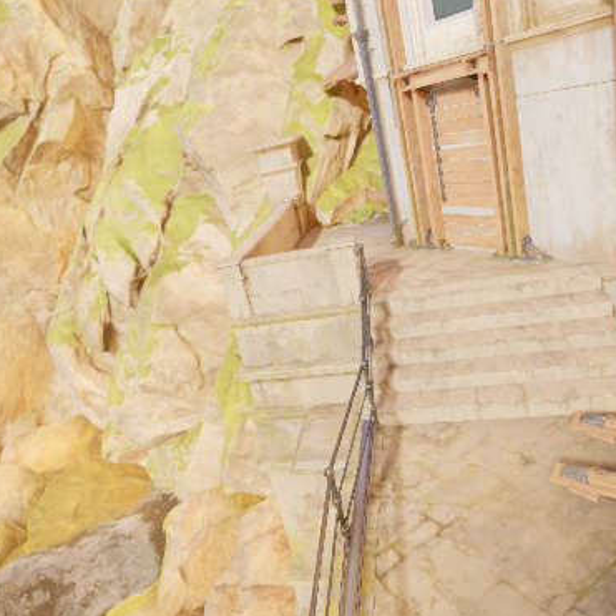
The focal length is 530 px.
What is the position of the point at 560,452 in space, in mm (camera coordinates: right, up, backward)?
(2912, -1666, -6680)

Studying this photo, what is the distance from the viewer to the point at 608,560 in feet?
17.3

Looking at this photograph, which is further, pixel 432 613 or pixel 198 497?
pixel 198 497

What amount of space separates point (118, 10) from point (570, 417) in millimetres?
19398

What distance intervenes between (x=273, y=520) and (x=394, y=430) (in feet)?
31.3

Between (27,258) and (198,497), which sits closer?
(198,497)

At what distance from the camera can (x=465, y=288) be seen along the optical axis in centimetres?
891

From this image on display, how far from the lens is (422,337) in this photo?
865 cm

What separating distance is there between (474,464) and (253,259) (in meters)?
4.90

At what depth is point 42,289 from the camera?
20.5 metres

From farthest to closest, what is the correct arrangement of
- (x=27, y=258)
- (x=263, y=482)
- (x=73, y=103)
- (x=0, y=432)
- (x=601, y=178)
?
(x=0, y=432)
(x=27, y=258)
(x=73, y=103)
(x=263, y=482)
(x=601, y=178)

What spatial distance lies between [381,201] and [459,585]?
37.4 feet

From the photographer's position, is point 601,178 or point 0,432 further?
point 0,432

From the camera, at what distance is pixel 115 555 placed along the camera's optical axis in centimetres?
1870

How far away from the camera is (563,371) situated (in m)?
7.57

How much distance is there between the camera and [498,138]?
905cm

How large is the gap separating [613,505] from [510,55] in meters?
6.60

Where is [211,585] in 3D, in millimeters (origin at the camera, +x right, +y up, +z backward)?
(-2737, -7579, -14903)

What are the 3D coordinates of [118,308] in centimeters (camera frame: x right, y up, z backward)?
(-709, 4, -1912)

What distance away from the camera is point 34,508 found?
19.6 m

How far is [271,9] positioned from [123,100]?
6.83 metres

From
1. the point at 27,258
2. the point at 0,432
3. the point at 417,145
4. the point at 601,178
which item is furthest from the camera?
the point at 0,432

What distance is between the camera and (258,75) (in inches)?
613
